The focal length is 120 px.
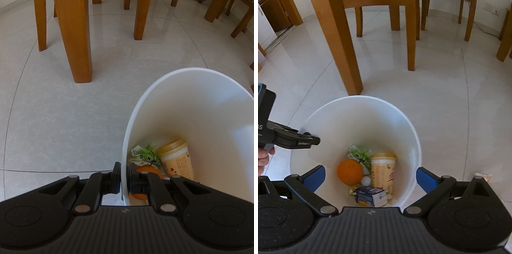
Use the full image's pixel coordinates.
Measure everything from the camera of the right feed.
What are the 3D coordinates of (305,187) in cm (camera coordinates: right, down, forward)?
(-5.6, 4.3, 6.4)

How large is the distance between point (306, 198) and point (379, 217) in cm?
4.5

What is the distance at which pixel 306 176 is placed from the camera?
0.083 meters

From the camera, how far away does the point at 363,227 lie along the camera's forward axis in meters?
0.040

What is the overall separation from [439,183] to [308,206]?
98mm

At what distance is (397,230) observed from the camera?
0.040m

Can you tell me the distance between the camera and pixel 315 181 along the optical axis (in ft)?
0.319

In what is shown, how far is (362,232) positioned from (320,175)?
9.3 cm

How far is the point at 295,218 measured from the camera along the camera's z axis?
35 mm

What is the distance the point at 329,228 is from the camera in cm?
3.5

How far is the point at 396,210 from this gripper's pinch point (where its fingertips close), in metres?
0.076

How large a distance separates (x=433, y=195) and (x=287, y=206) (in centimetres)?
9.2

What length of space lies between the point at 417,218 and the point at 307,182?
93mm

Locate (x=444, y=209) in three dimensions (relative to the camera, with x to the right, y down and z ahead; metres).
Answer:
(0.035, 0.046, 0.051)

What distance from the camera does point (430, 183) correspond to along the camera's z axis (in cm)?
9.8

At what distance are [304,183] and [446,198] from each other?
0.113m

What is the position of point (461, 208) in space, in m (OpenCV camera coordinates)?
(0.046, 0.046, 0.048)

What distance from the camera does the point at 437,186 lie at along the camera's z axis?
0.076 m

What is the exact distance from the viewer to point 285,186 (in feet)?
0.201

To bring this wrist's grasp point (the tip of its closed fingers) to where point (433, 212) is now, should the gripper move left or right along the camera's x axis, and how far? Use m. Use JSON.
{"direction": "right", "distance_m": 0.035}

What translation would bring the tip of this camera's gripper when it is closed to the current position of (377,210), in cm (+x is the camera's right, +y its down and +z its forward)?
(0.5, 0.5, -7.4)
